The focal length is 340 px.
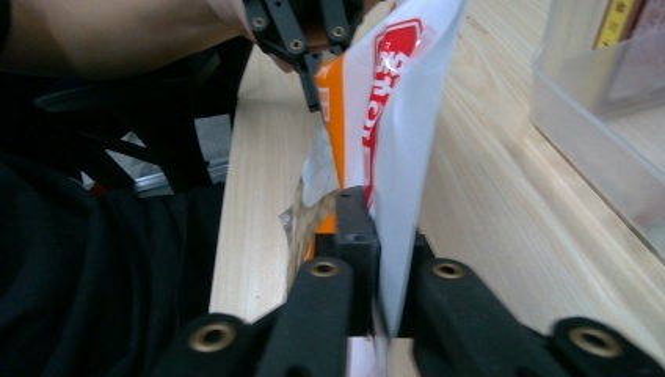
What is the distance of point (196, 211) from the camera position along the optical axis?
1.237ft

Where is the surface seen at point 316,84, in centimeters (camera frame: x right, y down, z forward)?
(-0.7, -4.8, 15.7)

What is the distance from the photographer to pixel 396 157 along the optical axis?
80 millimetres

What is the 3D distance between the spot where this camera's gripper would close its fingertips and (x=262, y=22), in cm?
11.2

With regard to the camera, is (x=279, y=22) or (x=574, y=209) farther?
(x=574, y=209)

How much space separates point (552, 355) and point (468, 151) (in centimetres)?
22.9

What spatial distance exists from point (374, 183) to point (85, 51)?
38.9cm

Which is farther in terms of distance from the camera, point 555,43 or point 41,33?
point 41,33

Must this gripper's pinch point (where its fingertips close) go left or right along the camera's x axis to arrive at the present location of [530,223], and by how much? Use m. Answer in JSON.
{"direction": "right", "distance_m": 0.116}

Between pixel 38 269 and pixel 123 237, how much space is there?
0.250ft

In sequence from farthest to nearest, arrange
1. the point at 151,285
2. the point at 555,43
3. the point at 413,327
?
the point at 151,285, the point at 555,43, the point at 413,327

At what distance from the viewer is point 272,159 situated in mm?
315

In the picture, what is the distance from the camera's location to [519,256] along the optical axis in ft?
0.658

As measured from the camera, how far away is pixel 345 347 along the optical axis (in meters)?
0.051

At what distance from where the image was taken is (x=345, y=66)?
0.388ft

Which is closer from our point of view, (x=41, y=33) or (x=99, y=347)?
(x=99, y=347)

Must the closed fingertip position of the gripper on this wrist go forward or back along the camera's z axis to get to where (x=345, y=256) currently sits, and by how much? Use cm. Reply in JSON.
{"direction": "back", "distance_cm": 3.6}

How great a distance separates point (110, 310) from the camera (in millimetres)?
253

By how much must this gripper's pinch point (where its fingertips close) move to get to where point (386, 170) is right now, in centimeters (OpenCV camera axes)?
(0.4, -1.1, -3.0)

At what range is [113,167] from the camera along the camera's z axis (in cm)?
127.8

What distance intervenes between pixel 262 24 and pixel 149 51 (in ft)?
0.799

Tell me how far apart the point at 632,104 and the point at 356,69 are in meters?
0.248

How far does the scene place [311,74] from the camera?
161 millimetres

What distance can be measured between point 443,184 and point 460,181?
0.040 ft

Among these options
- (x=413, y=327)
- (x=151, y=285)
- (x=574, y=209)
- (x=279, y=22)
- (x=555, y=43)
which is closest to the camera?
(x=413, y=327)

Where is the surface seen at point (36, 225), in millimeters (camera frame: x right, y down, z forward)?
(-218, 27, 250)

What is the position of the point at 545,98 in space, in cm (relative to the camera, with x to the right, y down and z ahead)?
(14.4, -6.1, 22.9)
